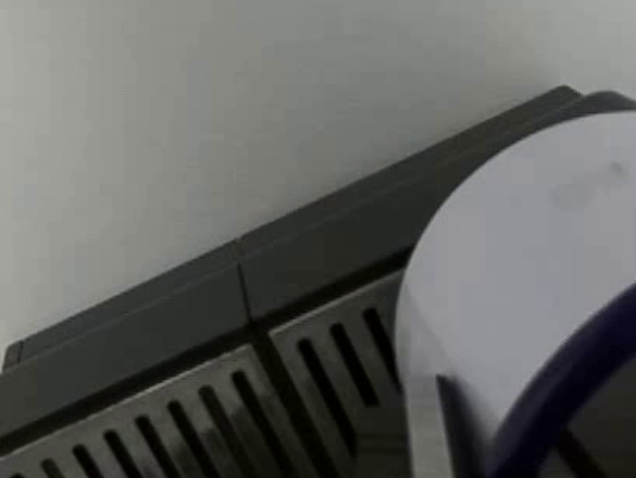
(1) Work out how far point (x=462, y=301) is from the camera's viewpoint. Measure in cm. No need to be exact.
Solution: roughly 17 centimeters
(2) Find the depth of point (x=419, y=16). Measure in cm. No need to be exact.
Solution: roughly 28 centimeters
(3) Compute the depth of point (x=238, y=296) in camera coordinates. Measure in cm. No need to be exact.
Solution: roughly 24 centimeters
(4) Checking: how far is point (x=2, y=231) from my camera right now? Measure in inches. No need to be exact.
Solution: roughly 11 inches
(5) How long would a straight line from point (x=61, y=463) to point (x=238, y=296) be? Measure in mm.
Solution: roughly 53 millimeters
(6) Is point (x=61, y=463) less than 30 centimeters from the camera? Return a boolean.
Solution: true
